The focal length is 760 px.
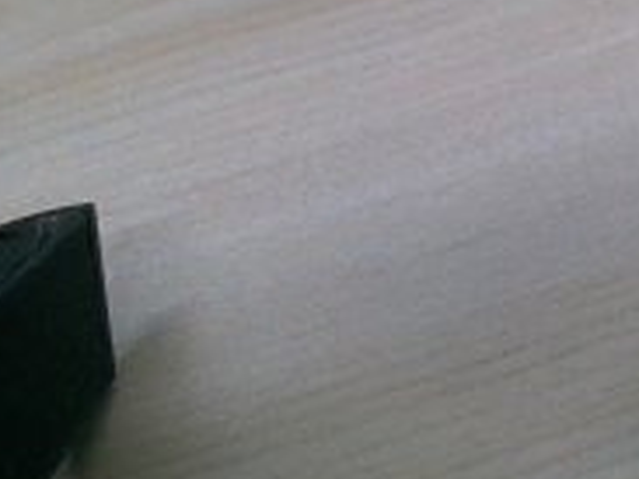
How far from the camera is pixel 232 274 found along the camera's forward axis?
0.111 m

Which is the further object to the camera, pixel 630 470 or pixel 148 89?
pixel 148 89

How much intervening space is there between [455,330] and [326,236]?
2.3 centimetres

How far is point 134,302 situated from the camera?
0.366ft

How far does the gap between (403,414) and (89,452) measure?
0.137ft

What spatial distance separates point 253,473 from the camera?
0.101 meters

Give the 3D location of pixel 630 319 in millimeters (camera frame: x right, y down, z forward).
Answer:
(43, 11, 101)

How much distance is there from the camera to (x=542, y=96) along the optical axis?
11.5cm

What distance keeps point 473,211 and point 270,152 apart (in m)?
0.032

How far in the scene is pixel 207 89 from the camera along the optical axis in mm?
123

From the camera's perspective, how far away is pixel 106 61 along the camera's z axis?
0.417ft

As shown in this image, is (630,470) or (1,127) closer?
(630,470)

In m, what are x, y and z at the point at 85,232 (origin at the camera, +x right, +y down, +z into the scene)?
(-0.025, -0.001, 0.086)

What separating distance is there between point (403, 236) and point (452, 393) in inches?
0.92

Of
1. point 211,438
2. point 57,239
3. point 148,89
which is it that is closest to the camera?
point 57,239

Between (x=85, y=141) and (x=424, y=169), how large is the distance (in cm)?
5.3

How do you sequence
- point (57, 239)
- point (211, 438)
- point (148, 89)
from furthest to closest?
point (148, 89) > point (211, 438) > point (57, 239)

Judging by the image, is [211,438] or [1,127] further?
[1,127]

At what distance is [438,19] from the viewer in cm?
12.3

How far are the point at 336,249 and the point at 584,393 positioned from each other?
0.129ft

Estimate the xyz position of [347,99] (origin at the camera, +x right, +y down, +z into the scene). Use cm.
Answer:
(0.5, -2.2, 11.9)

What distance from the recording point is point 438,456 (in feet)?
0.325

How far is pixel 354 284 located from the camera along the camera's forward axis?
4.25 inches
